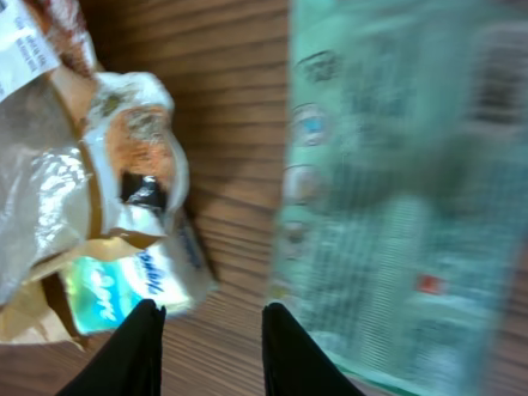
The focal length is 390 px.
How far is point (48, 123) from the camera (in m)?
0.139
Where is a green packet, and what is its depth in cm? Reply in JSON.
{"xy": [447, 84], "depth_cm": 11.9}
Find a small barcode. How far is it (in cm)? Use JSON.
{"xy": [516, 47], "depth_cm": 10.9}
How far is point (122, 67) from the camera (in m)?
0.177
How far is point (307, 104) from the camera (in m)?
0.139
